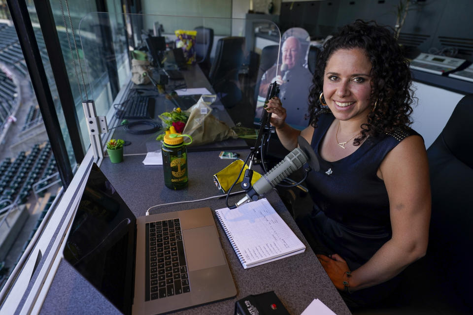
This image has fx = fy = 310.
The microphone at (283,170) — depth? No need to be exact. Tell me briefly.
I'd estimate 89 cm.

Which is nearer to the camera, would you say: the spiral notebook or the microphone stand? Tell me briefly.
That would be the spiral notebook.

From the microphone at (283,170), how far is the spiral notebook at (258,233)? No need to be exact. Tell me briefly.
About 21 cm apart.

The laptop keyboard at (165,261) is less than 50 cm from camera, true?
Nope.

Estimate, in the real 3D scene, the distance from the laptop keyboard at (165,261) to the microphone stand at (261,138). No need to be exact. Tell me briefly.
Roughly 52 cm in a straight line.

how far is it the spot at (39,0) to the spot at (371,50)
No need to be exact. Tell me briefly.
The distance is about 133 cm.

